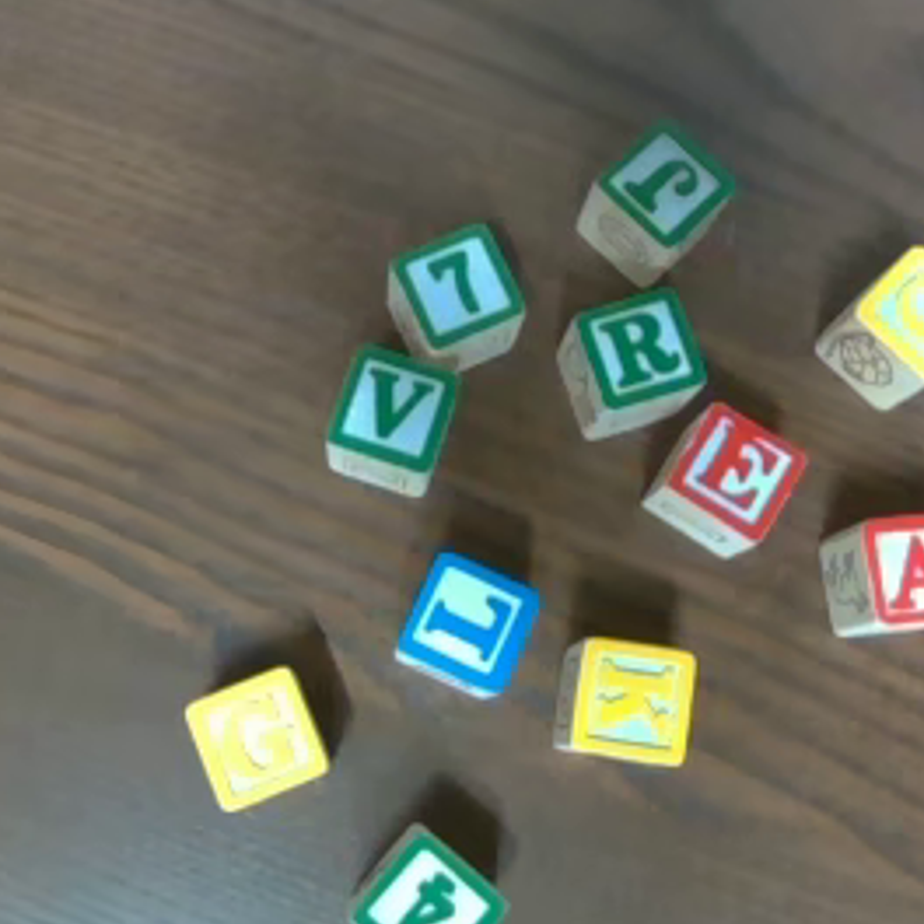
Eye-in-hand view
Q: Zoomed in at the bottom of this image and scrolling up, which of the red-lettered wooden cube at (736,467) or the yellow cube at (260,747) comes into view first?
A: the yellow cube
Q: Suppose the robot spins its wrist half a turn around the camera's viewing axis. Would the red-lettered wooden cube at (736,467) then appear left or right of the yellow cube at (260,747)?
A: left
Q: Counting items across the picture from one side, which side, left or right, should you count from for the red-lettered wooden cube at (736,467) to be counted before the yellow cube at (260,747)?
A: right
